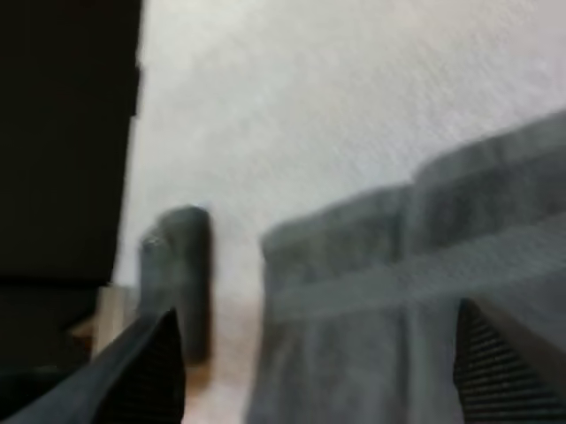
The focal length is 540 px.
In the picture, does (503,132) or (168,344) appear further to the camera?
(503,132)

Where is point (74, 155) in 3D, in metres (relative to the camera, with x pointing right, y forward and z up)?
(-0.409, 1.033, 0.123)

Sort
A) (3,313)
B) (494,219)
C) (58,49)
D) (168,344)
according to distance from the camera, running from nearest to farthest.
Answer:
1. (168,344)
2. (494,219)
3. (58,49)
4. (3,313)

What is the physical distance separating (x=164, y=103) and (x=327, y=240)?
0.359 metres

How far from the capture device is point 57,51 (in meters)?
0.910

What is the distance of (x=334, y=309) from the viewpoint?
1.134 ft

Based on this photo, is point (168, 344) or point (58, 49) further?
point (58, 49)

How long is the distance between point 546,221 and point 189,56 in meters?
0.456

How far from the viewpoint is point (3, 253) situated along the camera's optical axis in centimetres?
109.0

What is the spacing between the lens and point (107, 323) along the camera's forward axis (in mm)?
661

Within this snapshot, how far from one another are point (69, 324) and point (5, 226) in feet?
0.785

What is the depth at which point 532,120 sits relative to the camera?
0.255 metres

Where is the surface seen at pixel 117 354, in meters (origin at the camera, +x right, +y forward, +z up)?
(-0.028, 0.089, -0.022)

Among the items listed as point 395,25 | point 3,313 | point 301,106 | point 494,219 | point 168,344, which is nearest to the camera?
point 168,344

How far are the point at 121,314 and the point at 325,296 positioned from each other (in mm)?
373

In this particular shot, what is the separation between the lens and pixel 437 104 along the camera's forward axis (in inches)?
11.92

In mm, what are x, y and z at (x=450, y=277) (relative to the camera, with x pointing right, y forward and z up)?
(83, 279, -30)

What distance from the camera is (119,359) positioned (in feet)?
0.289

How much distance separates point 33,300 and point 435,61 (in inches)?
42.51

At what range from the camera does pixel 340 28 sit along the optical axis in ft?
1.261

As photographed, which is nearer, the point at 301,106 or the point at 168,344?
the point at 168,344

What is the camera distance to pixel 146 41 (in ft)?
2.364

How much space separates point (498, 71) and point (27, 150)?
92.4 cm
